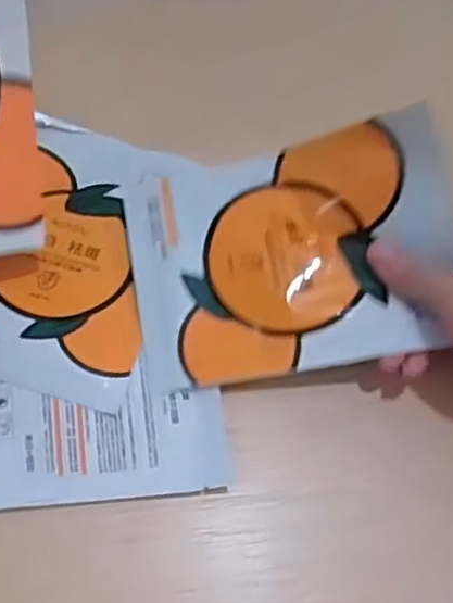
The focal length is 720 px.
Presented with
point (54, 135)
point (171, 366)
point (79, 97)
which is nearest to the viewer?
point (171, 366)

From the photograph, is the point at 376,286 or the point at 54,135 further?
the point at 54,135

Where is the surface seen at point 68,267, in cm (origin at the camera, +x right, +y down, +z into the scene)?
(-9.2, -1.9, 41.6)

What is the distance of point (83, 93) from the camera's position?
52.5 cm

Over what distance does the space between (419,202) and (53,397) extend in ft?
0.714

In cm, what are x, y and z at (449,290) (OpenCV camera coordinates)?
(10.8, -0.4, 38.2)

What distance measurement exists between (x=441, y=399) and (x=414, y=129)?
0.152 meters

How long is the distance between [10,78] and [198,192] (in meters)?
0.127

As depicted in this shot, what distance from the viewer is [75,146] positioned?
1.503 ft

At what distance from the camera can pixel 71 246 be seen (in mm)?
424

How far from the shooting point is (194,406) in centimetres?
39.0

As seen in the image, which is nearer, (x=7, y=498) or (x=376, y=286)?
(x=7, y=498)

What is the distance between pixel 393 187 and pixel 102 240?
16.2 centimetres

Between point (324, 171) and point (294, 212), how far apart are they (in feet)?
0.090

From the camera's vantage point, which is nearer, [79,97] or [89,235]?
[89,235]

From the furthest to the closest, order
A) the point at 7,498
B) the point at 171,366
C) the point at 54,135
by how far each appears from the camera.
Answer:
the point at 54,135 > the point at 171,366 > the point at 7,498

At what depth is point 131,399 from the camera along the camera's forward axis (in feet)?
1.265

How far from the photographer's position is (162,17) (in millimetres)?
527

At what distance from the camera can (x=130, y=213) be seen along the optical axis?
0.431m

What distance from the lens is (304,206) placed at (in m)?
0.419

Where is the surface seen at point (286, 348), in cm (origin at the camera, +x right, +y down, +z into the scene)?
(3.1, 2.6, 39.8)

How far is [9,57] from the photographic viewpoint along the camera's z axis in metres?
0.349

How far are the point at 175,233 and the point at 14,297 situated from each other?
9.9 centimetres
